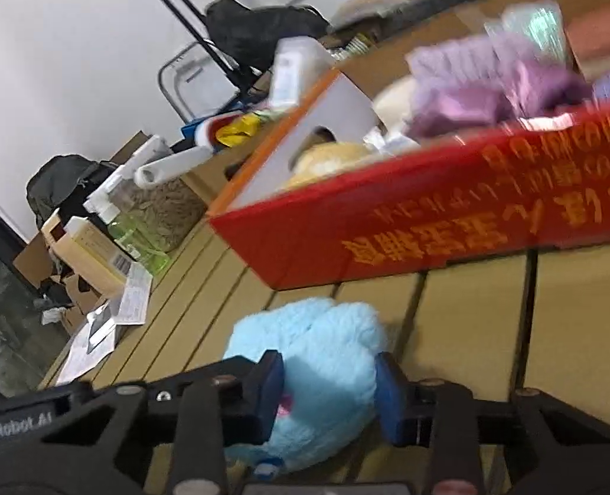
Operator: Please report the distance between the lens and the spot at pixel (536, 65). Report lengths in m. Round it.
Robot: 0.19
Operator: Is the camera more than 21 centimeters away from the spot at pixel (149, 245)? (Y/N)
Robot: Y
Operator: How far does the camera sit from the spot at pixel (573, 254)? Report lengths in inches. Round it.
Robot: 7
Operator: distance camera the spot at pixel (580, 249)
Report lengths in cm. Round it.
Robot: 17
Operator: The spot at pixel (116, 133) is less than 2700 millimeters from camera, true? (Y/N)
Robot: Y
